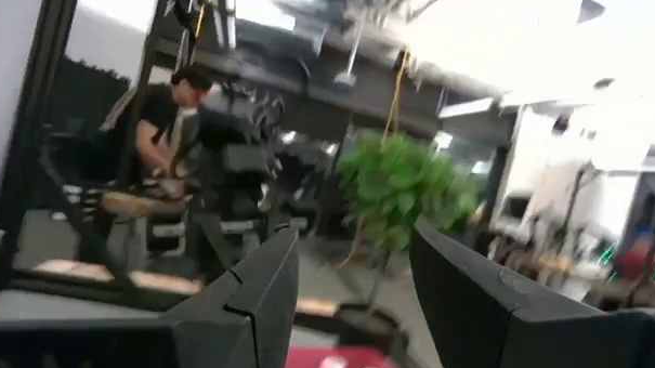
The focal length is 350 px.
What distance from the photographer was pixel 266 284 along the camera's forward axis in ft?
0.231

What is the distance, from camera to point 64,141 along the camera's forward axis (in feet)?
6.059

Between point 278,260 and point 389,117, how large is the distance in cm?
421.3

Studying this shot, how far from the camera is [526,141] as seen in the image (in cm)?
413.0

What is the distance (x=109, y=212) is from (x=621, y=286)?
3.537 metres

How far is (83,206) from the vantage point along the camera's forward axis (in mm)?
1680

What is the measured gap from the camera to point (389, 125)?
13.665 feet

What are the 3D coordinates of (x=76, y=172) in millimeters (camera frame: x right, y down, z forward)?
(-1362, -62, 1897)

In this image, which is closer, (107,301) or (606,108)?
(107,301)

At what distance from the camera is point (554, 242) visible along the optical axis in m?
3.515

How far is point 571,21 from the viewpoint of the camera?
9.154 feet

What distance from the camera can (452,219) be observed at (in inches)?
21.48

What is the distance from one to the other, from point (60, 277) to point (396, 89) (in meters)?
3.920

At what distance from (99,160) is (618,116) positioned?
482.0 centimetres

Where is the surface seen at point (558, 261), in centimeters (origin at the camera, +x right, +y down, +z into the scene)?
(206.6, 69.3, 309.7)

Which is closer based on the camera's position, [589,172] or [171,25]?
[171,25]

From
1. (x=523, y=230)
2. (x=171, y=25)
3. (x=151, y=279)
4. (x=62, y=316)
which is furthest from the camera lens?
(x=523, y=230)
